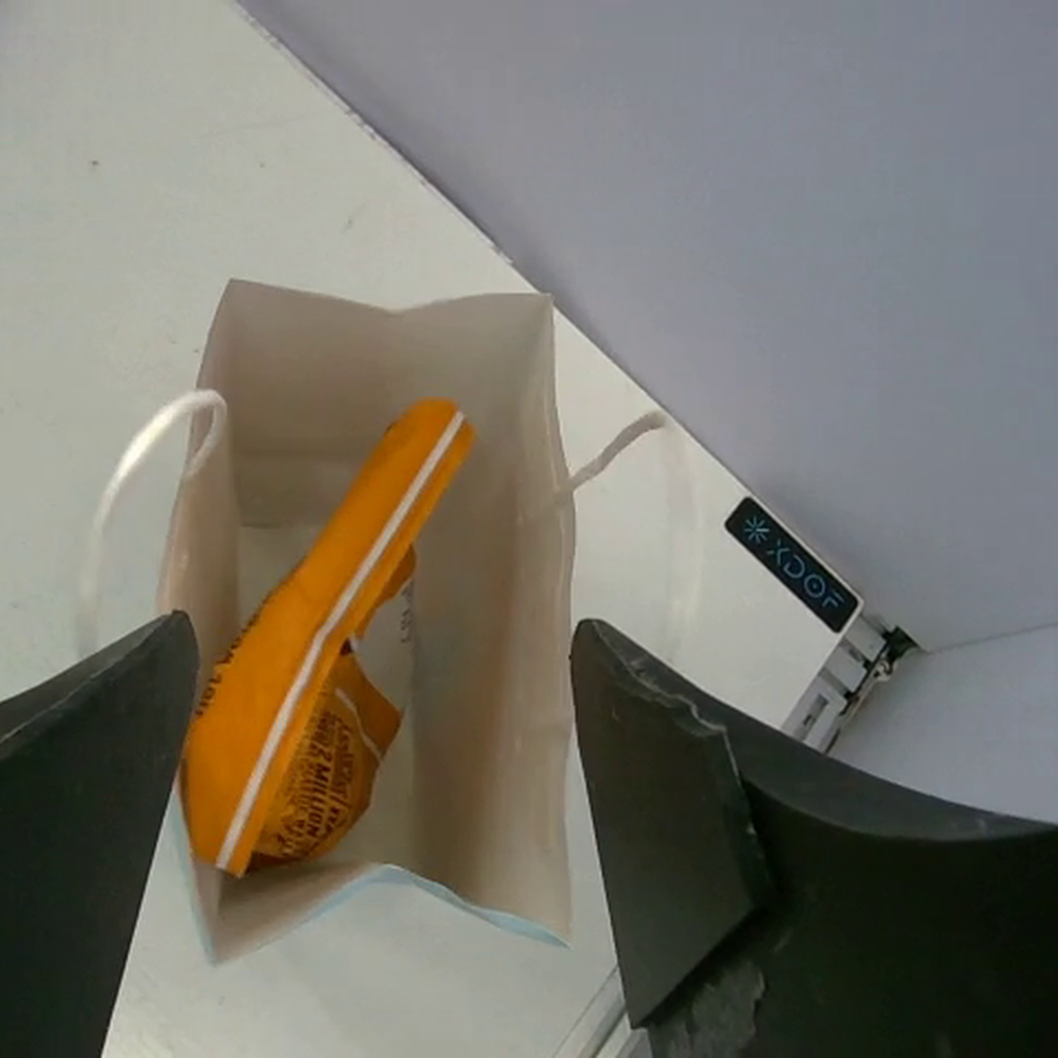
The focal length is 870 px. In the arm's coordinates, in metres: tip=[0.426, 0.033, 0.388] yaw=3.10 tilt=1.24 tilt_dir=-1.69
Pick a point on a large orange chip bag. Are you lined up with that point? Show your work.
Large orange chip bag: at (320, 686)
Spot straight below the gripper: (311, 720)
Gap right in the image ~ 0.003 m
Gap up in the image ~ 0.011 m
Image right, in the arm's axes = (cos(yaw), sin(yaw)) = (cos(3.10), sin(3.10)) = (-0.999, 0.042)
Image up, in the arm's axes = (-sin(yaw), cos(yaw)) = (-0.042, -0.999)
Move = gap right * image right + gap up * image up = 0.003 * (-0.999, 0.042) + 0.011 * (-0.042, -0.999) = (-0.003, -0.011) m
Goal = tip + move = (0.426, 0.033) + (-0.003, -0.011) = (0.423, 0.022) m
Length of the move = sqrt((-0.003)**2 + (-0.011)**2) = 0.011 m
Lined up (within 0.02 m)? 0.011 < 0.02, so yes
